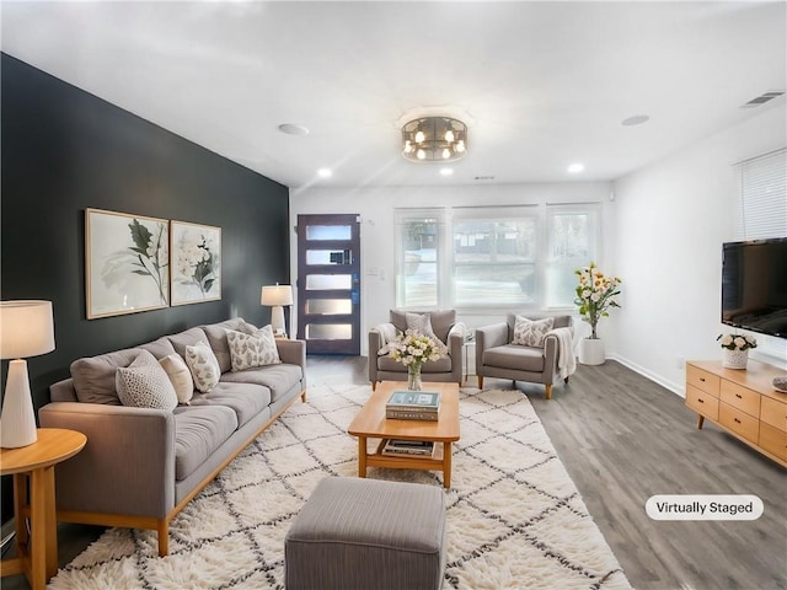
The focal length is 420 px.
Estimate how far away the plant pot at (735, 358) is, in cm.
324.2
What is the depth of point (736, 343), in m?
3.234
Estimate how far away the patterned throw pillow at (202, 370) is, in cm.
312.9
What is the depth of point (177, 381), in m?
2.848
